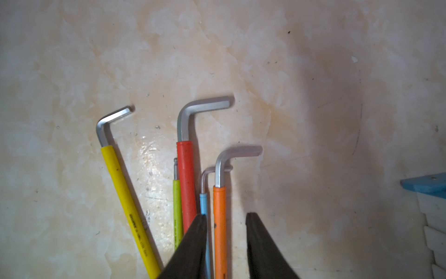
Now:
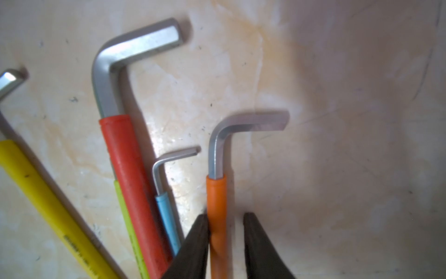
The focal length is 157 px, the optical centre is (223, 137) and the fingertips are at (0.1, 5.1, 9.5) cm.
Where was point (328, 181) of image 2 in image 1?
[305, 199]
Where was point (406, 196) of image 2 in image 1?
[352, 215]
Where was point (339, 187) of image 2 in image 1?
[312, 203]
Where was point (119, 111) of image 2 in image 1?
[188, 138]
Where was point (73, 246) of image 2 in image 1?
[133, 223]
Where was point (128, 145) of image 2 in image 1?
[189, 159]
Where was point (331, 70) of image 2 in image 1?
[307, 133]
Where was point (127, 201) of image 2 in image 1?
[181, 195]
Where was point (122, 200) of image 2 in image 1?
[177, 194]
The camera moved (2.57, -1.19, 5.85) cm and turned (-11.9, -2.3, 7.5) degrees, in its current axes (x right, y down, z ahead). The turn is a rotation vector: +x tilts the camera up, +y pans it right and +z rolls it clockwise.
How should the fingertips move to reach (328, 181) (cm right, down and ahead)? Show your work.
Same point in image 1: (305, 199)
Lens distortion: small, but non-square pixels can throw off triangulation
Depth by eye ≈ 9.1 cm
Right of the camera = (x - centre x) × depth / focal length = (328 - 223) × 9.1 / 157 = 6.1 cm
Down from the camera = (y - centre y) × depth / focal length = (181 - 137) × 9.1 / 157 = 2.6 cm
From the fingertips = (right, down, depth) - fingertips = (6.1, 2.6, 9.1) - (0.1, 5.1, 9.5) = (6.0, -2.5, -0.4) cm
If I closed now, would that point be between the fingertips? no
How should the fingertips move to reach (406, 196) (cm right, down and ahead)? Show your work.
Same point in image 1: (352, 215)
Lens distortion: small
With the camera's turn undone = (352, 215) rotated by (11.9, 2.3, -7.5) degrees = (361, 163)
Shift in x = 361 - 406 = -45 px
Pixels from centre = 361 - 223 = 138 px
Depth = (focal length × move right - pixels from centre × move ahead) / shift = (157 × 2.57 - 138 × 5.85) / (-45) = (403.49 - 807.3) / (-45) = -403.81 / (-45) = 9.0 cm
Right of the camera ≈ 10.5 cm
Down from the camera ≈ 3.2 cm
From the fingertips = (right, down, depth) - fingertips = (10.5, 3.2, 9.0) - (0.1, 5.1, 9.5) = (10.4, -1.9, -0.5) cm
If I closed now, would that point be between the fingertips? no
